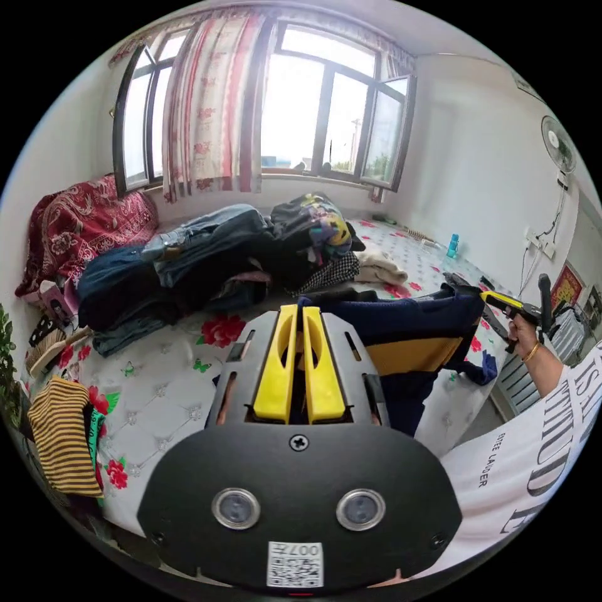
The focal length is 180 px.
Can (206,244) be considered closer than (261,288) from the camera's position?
Yes

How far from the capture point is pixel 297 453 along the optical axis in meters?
0.044

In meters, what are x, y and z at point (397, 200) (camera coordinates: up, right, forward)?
(1.314, 1.186, 1.807)

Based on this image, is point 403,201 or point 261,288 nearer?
point 261,288

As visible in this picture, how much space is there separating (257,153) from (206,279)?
1.420m

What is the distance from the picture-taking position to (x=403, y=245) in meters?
1.383

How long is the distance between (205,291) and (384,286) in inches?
30.97

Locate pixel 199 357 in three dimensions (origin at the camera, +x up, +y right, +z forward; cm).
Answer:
(-15.5, -31.2, 46.4)

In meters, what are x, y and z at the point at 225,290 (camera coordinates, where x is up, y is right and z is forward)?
(0.048, -0.249, 0.534)

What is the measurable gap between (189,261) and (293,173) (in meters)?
1.837

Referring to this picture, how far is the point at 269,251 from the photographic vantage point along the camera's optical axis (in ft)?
1.767

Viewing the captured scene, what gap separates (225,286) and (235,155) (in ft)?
4.651

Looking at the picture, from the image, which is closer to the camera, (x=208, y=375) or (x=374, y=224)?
(x=208, y=375)

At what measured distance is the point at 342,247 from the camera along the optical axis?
1.690 feet

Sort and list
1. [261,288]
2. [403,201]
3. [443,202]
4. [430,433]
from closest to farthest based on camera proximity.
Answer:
[430,433]
[261,288]
[443,202]
[403,201]

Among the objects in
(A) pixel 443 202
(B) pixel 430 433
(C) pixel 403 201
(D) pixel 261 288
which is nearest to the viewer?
(B) pixel 430 433

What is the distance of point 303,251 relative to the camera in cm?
54.7

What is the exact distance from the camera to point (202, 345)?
0.497 metres

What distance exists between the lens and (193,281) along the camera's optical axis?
18.98 inches

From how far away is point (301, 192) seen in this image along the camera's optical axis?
1594 mm

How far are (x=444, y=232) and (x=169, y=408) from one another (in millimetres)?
2420

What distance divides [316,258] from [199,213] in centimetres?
149.0

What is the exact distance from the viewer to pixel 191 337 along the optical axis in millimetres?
515
